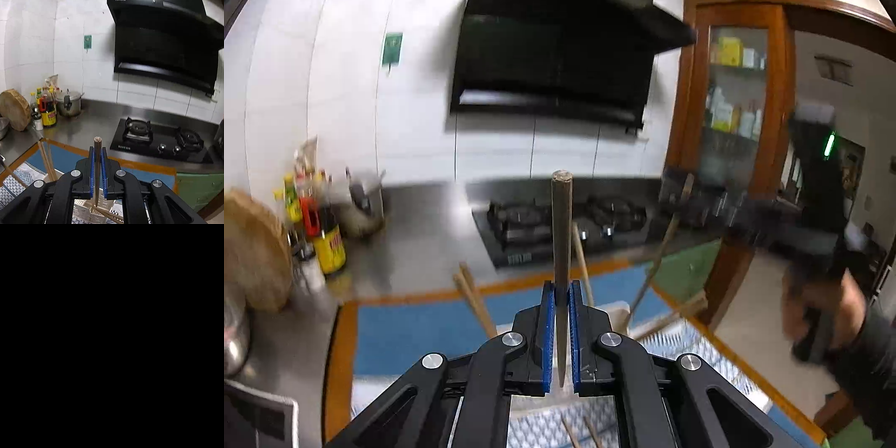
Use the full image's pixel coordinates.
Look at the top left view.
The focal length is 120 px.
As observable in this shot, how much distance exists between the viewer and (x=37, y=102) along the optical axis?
0.799m

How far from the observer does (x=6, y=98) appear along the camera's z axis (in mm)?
578

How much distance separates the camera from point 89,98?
108.2cm

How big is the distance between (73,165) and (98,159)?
43.1 centimetres

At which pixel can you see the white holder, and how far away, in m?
(88, 211), 0.201 m

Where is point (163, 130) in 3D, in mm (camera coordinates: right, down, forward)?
(418, 140, 895)

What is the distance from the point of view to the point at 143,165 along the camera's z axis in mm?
524

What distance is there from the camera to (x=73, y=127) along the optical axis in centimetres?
81.3

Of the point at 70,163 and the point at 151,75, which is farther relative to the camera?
the point at 151,75

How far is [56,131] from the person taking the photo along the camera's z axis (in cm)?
74.1

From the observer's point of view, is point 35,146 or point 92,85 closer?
point 35,146

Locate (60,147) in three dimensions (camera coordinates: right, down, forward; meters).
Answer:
(-0.284, 0.194, 0.589)

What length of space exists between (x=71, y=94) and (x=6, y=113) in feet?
1.824

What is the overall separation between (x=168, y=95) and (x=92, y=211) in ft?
3.132

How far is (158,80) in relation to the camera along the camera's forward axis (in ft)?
2.939

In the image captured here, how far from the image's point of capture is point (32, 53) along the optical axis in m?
0.716

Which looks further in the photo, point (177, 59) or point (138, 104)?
point (138, 104)

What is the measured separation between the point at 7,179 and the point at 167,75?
1.150 m
